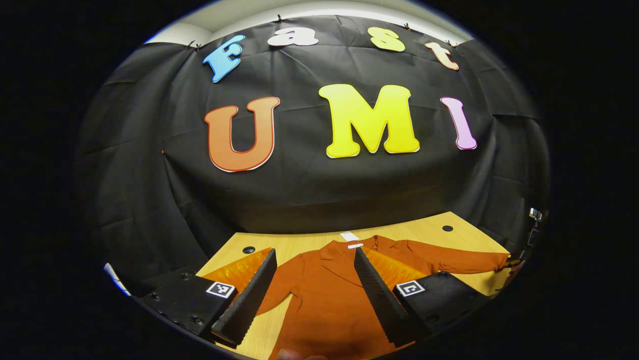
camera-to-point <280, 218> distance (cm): 61.3
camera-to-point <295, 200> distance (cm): 57.0
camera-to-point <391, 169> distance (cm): 52.1
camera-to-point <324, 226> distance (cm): 63.1
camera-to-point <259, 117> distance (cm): 51.6
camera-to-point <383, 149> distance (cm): 50.9
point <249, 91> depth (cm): 49.9
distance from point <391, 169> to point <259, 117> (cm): 51.4
